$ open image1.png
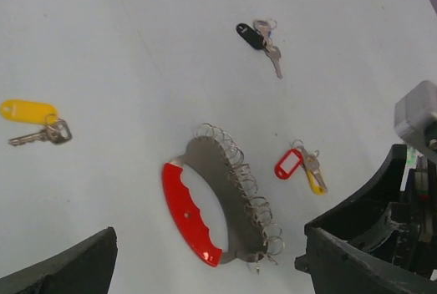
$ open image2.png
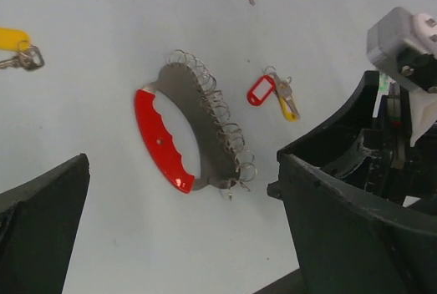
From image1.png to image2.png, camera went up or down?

down

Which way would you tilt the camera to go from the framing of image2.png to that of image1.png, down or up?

up

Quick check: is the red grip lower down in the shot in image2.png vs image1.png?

no

